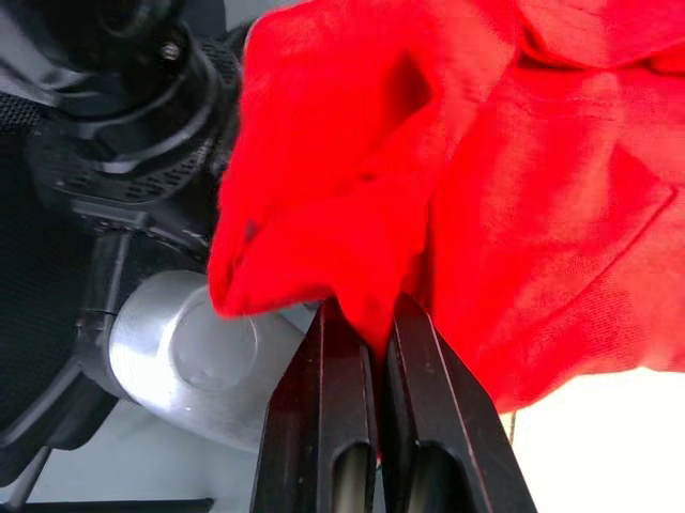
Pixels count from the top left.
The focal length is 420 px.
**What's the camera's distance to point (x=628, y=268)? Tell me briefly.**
Depth: 4.3 inches.

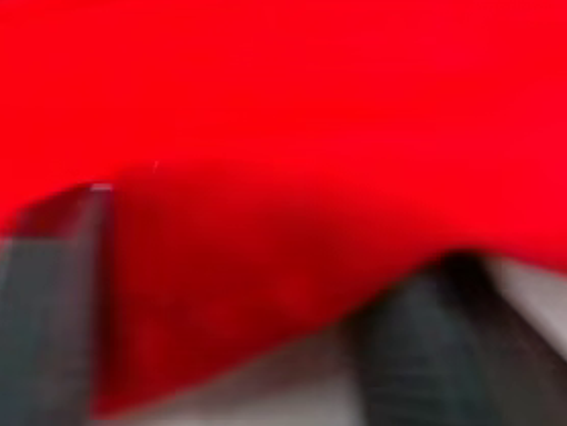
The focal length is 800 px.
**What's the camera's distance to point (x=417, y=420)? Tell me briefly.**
Depth: 2.8 inches.

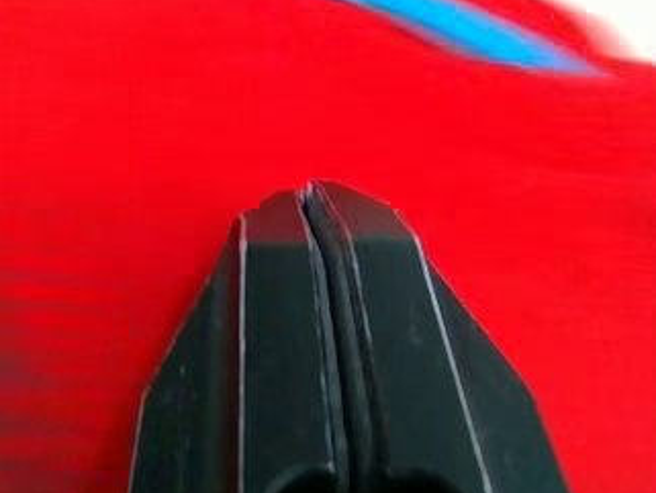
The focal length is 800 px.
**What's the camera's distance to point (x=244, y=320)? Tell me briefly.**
Depth: 2.6 inches.

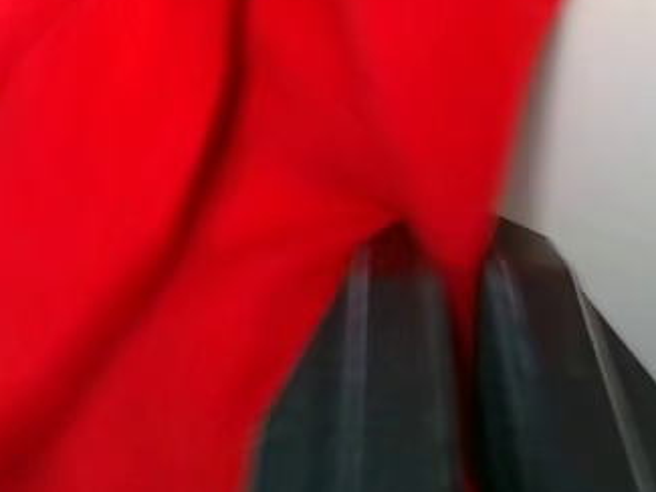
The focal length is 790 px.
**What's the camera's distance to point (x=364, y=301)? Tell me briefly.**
Depth: 2.8 inches.

